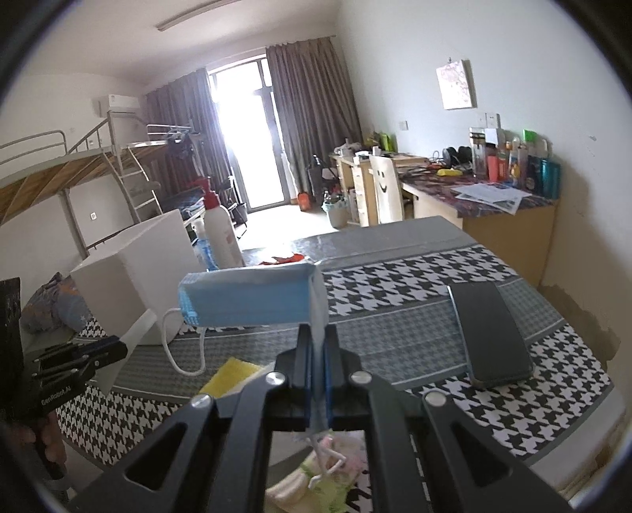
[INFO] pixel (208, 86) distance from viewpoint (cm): 273.2
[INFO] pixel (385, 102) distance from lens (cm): 203.8
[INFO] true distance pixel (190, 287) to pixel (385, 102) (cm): 272.6
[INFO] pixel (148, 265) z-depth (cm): 28.3
